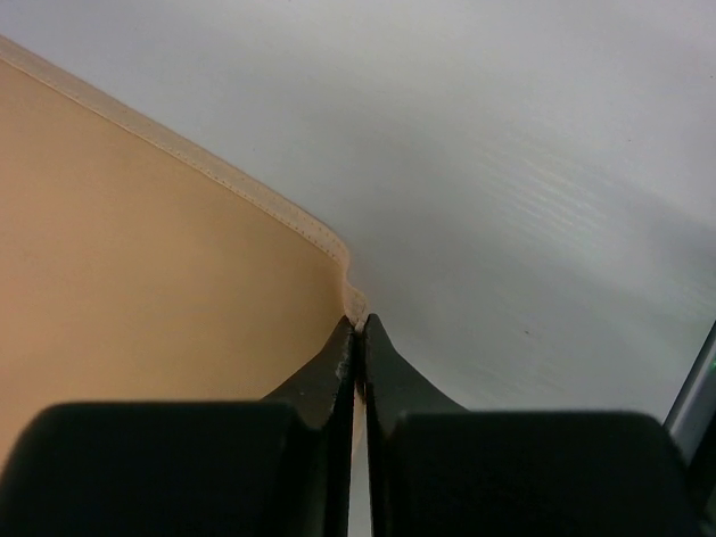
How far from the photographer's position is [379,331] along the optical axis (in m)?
0.13

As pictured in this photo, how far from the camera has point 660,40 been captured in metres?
0.16

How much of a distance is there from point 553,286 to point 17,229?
187 millimetres

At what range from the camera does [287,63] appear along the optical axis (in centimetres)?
16.2

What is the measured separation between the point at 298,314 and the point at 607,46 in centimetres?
14.9

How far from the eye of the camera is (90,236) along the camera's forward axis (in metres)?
0.15

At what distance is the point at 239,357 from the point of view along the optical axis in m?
0.15

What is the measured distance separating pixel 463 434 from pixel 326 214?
0.13 m

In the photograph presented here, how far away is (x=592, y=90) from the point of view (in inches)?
6.32

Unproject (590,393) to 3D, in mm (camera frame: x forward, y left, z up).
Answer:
(148, -78, -42)

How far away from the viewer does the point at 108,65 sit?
6.37 inches

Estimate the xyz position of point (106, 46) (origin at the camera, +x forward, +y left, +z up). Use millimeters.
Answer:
(163, 92, 82)

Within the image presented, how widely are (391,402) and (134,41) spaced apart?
16.1 cm

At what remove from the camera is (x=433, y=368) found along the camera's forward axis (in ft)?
0.49

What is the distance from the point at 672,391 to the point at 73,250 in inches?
8.25

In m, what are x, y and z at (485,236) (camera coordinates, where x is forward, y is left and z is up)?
(0.154, -0.044, 0.011)

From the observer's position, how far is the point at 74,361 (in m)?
0.15

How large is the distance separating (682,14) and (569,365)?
13.7 cm
